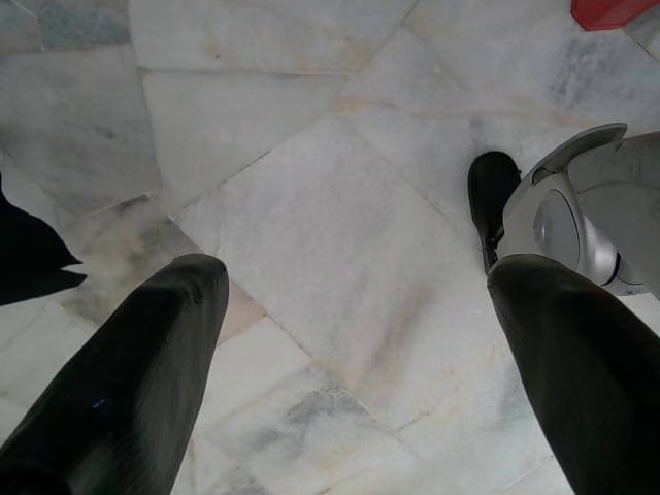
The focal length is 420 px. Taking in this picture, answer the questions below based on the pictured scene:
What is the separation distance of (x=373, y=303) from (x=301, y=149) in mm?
257

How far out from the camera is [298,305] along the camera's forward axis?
668 millimetres

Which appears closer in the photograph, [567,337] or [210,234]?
[567,337]

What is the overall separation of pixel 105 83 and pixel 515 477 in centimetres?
90.5

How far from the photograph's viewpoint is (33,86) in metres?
0.69

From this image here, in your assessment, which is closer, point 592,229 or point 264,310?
point 592,229

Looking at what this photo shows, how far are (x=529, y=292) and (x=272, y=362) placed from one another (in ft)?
2.15

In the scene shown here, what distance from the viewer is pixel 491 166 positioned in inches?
22.09

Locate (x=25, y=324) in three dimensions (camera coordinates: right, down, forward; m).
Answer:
(-0.584, 0.150, 0.789)

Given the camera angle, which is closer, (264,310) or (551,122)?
(551,122)

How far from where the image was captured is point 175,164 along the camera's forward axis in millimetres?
661

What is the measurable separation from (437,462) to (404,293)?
293 millimetres

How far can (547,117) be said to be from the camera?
556 millimetres

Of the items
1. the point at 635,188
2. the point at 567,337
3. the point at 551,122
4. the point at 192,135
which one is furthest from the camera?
the point at 192,135

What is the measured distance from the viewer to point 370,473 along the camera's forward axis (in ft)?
2.31

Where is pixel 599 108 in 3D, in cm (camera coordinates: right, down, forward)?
(34.9, -17.9, 54.4)

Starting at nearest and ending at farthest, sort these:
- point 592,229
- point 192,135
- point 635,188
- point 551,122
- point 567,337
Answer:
1. point 567,337
2. point 635,188
3. point 592,229
4. point 551,122
5. point 192,135

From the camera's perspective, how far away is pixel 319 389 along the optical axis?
0.69 m

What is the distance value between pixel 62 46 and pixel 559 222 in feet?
2.50

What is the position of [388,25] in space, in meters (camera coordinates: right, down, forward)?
(0.075, -0.298, 0.564)

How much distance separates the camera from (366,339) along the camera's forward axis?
659 mm

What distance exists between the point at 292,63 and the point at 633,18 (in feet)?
1.39

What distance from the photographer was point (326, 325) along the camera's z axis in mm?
666
